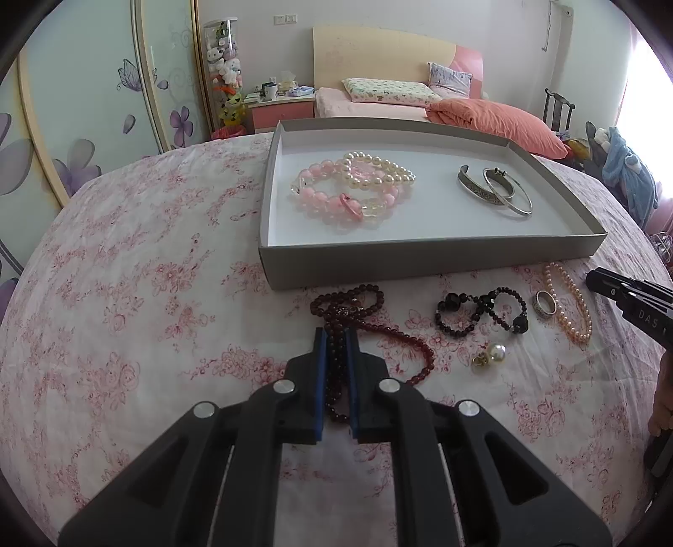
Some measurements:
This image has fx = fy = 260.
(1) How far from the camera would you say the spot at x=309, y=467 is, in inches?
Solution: That's 3.5 inches.
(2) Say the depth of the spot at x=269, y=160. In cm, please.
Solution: Roughly 19.0 centimetres.
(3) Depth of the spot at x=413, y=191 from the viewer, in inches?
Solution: 8.5 inches.
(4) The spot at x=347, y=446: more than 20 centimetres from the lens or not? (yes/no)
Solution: No
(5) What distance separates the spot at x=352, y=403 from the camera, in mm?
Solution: It's roughly 73 millimetres from the lens.
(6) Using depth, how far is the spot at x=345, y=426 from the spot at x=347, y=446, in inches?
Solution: 0.4 inches or so.
